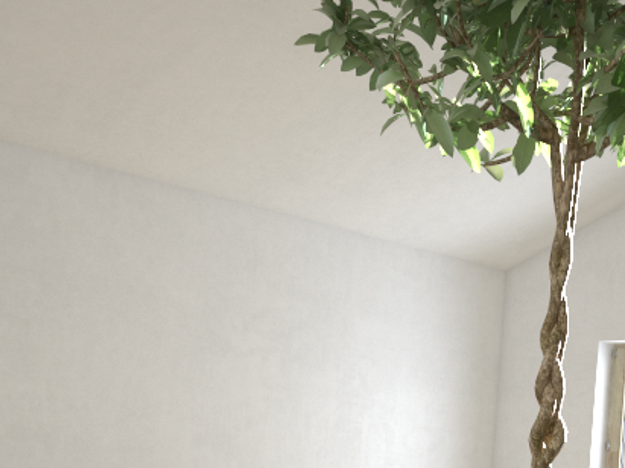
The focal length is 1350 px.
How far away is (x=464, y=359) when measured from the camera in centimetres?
1092

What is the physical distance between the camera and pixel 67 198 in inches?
338

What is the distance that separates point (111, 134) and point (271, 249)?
1667 mm

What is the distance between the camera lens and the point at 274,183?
937 cm

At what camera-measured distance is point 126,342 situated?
8.76 meters

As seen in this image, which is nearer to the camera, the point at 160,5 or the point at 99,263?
the point at 160,5

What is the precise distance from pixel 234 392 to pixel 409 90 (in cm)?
733

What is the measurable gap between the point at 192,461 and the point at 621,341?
355 cm

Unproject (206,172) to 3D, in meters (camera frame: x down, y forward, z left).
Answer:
(-0.39, 9.08, 0.70)

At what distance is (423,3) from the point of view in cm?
204

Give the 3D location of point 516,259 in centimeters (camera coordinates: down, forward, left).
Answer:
(21, 1117, -167)

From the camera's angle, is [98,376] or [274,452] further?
[274,452]

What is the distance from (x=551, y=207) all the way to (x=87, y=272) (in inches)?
147

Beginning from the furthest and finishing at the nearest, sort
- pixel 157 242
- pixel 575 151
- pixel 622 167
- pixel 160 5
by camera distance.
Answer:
1. pixel 622 167
2. pixel 157 242
3. pixel 160 5
4. pixel 575 151

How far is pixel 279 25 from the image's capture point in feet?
25.6

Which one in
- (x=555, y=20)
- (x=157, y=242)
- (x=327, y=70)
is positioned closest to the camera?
(x=555, y=20)

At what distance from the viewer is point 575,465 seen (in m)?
10.4

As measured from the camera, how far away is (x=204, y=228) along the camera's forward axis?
9.28 m

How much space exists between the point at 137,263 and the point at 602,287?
3813mm

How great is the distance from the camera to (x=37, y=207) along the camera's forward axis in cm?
844

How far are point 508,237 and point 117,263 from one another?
344cm

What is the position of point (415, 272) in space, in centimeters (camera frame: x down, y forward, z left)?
(31, 1063, -81)

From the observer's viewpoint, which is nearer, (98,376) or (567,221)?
(567,221)
